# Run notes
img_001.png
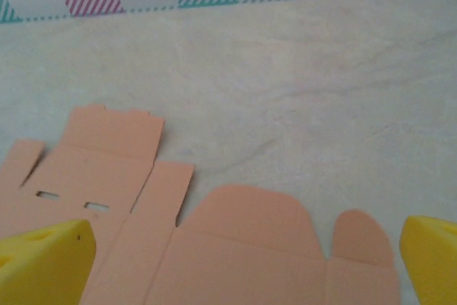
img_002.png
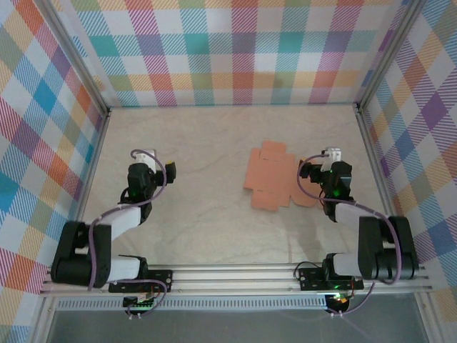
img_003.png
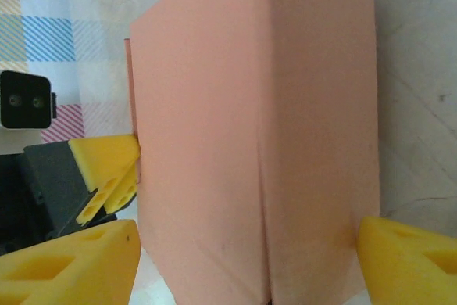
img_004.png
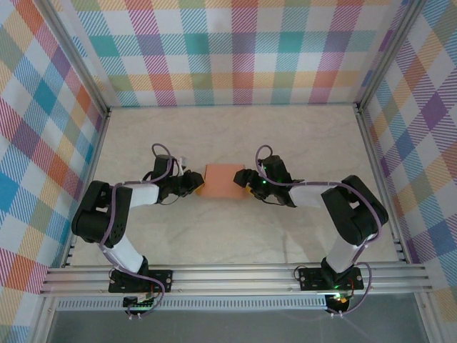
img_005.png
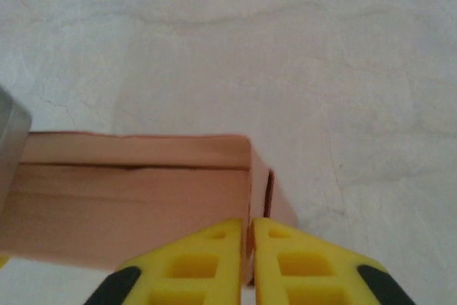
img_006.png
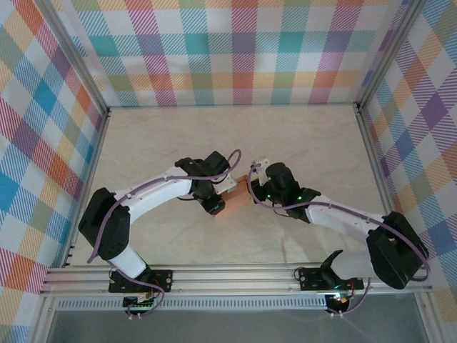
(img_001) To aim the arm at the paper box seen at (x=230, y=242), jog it 10 mm left and 92 mm down.
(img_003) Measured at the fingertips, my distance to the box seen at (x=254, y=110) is 40 mm.
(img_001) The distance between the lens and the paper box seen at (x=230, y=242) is 204 mm.
